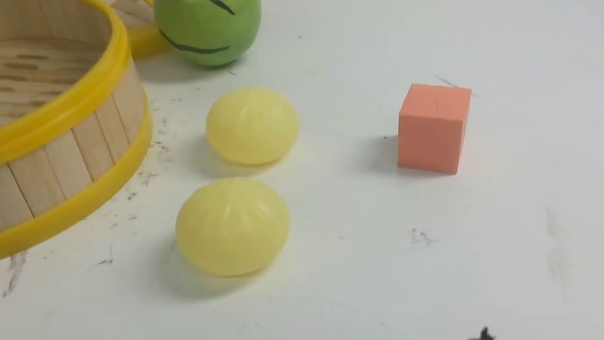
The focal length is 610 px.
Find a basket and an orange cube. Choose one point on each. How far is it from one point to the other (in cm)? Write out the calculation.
Basket: at (12, 146), depth ≈ 29.2 cm
Orange cube: at (433, 113), depth ≈ 32.7 cm
Difference across the image ≈ 20.9 cm
Depth difference = 32.7 - 29.2 = 3.5 cm
Straight-line distance = √(difference across the image² + depth difference²) = √(20.9² + 3.5²) = 21.2 cm
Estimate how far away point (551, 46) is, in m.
0.439
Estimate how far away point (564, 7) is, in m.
0.477
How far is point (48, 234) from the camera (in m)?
0.328
